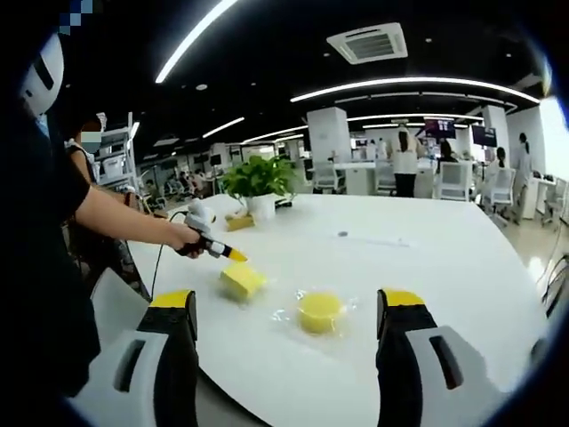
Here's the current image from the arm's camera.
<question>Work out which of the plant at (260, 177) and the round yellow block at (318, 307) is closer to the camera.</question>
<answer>Between the round yellow block at (318, 307) and the plant at (260, 177), the nearer to the camera turns out to be the round yellow block.</answer>
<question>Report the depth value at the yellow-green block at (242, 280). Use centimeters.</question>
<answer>In this image, the depth of the yellow-green block at (242, 280) is roughly 39.3 cm.</answer>
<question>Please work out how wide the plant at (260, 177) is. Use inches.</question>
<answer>In reality, the plant at (260, 177) is 7.3 in wide.</answer>
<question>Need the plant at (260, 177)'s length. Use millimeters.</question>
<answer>Along its longest axis, the plant at (260, 177) measures 361 mm.</answer>
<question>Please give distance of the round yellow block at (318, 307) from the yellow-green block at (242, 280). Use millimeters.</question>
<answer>Taking depth into account, the round yellow block at (318, 307) and the yellow-green block at (242, 280) are 183 mm apart.</answer>
